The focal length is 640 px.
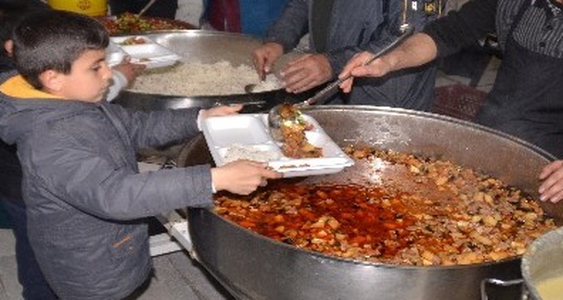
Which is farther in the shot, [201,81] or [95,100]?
[201,81]

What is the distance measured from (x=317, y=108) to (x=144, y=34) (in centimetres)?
147

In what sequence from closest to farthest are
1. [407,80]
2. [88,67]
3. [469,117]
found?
[88,67] → [407,80] → [469,117]

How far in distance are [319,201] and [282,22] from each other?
1574 millimetres

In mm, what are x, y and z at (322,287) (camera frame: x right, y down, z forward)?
(95, 323, 1519)

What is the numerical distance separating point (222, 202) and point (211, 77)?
118 cm

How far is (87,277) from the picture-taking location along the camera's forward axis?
7.40 ft

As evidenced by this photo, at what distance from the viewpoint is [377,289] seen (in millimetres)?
1484

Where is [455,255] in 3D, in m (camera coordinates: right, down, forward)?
(0.53, 0.32, 1.95)

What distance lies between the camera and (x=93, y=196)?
189 cm

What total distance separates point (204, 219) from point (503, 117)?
1496 mm

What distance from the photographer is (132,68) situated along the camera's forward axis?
111 inches

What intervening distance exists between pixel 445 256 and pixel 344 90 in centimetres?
96

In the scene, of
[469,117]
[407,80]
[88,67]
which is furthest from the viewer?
[469,117]

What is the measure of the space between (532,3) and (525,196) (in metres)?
0.77

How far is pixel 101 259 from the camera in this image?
2.24m

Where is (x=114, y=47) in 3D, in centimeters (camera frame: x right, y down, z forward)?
(-83, -51, 317)

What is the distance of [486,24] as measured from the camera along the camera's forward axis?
2.77 m

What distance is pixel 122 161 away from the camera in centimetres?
212

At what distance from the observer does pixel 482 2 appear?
2.74 meters

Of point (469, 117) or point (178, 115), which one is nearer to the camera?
point (178, 115)

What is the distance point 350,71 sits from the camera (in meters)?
2.59

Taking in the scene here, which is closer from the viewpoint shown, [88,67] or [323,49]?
[88,67]
